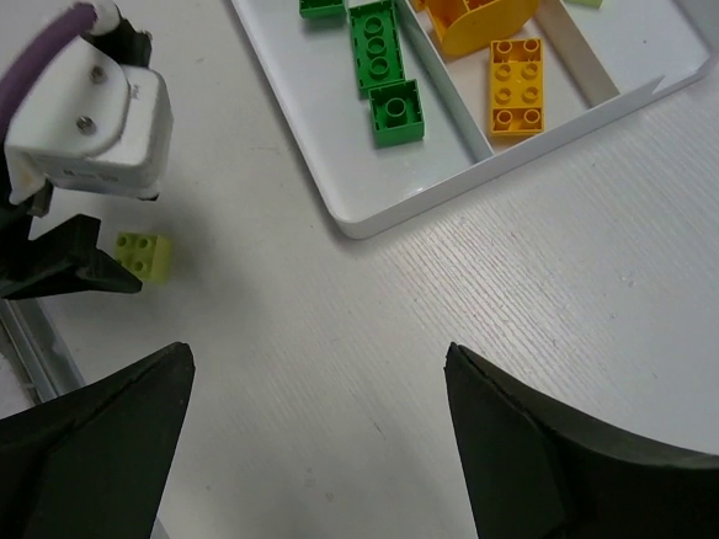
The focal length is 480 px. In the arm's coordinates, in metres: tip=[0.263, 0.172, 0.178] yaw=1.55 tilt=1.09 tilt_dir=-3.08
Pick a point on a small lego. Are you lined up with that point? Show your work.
Small lego: at (397, 116)
Going straight down, the gripper lands at: (369, 378)
Gap right in the image ~ 0.021 m
Gap up in the image ~ 0.163 m
Image right, in the arm's axes = (cos(yaw), sin(yaw)) = (cos(1.55), sin(1.55)) = (0.021, 1.000)
Image up, in the arm's axes = (-sin(yaw), cos(yaw)) = (-1.000, 0.021)
Move = gap right * image right + gap up * image up = 0.021 * (0.021, 1.000) + 0.163 * (-1.000, 0.021) = (-0.163, 0.024) m
New position = tip + move = (0.263, 0.172) + (-0.163, 0.024) = (0.100, 0.196) m
Distance to move = sqrt((-0.163)**2 + 0.024**2) = 0.165 m
Lined up (within 0.02 m)? 0.165 >= 0.02, so no
